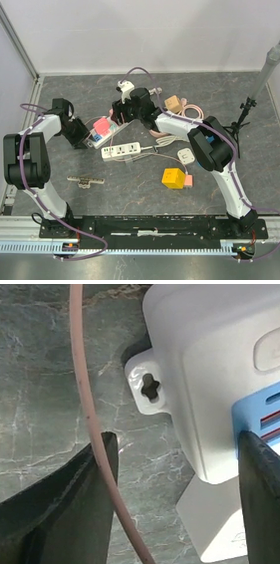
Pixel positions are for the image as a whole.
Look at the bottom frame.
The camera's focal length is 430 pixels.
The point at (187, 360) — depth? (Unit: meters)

roughly 0.113 m

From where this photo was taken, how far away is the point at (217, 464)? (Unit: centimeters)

roughly 15.1 cm

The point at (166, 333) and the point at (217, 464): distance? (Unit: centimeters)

roughly 5.7 cm

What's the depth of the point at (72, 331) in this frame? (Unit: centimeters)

roughly 12.6 cm

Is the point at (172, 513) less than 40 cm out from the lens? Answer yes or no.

yes

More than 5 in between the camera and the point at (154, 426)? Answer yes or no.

yes

